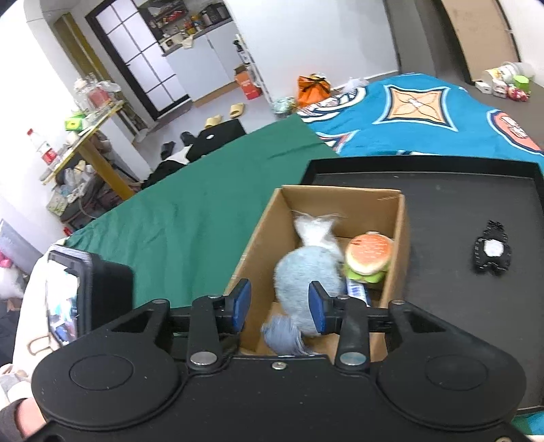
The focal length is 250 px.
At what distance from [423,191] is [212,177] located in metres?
0.455

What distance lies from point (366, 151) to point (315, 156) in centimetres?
10.0

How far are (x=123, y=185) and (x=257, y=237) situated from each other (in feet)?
3.799

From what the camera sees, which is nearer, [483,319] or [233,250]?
[483,319]

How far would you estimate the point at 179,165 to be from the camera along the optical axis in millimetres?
1303

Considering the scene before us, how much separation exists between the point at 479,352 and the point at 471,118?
1.739ft

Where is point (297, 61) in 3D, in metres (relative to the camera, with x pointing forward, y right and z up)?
(1.307, 0.112, 0.991)

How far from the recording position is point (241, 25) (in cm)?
111.6

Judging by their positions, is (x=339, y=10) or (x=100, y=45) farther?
(x=100, y=45)

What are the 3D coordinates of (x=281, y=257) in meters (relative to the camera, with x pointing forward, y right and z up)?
(0.315, 0.003, -0.040)

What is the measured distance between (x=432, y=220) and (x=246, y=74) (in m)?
1.996

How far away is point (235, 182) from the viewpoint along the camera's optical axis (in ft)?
1.757

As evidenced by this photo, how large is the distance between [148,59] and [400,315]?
3.354m

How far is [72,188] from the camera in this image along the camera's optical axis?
119.3 cm

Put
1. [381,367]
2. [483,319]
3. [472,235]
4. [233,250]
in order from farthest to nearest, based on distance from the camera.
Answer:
[233,250] → [472,235] → [483,319] → [381,367]

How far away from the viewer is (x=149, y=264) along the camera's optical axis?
49.1 cm

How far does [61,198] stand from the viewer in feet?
3.960

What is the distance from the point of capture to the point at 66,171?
1192mm

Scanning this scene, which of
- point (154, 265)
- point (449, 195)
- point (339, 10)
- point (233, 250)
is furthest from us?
point (339, 10)

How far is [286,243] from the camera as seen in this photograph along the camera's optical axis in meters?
0.321

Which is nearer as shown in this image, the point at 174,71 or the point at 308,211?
the point at 308,211

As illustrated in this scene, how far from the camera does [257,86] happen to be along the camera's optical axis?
1.848 meters

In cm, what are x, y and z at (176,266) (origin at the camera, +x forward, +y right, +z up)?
(45.2, -19.5, -7.9)
